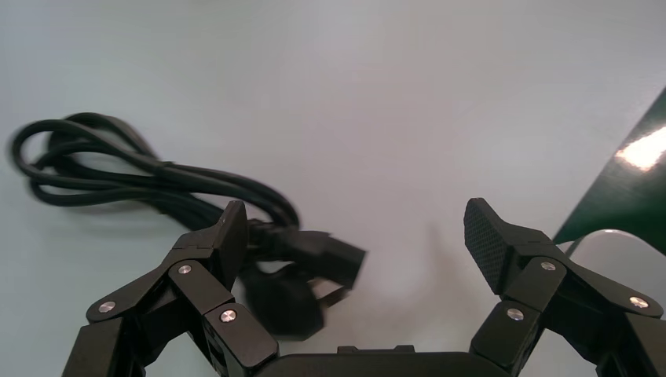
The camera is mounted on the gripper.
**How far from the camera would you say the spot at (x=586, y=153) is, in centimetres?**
About 78.3cm from the camera.

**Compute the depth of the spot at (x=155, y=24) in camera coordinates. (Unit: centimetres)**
Around 80.1cm.

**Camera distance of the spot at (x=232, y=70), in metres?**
Approximately 0.782m.

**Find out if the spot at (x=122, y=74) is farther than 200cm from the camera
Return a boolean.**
False

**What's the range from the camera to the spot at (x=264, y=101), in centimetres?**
76.4cm, roughly.

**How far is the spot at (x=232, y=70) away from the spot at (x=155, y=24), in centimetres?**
Close to 22.3cm.

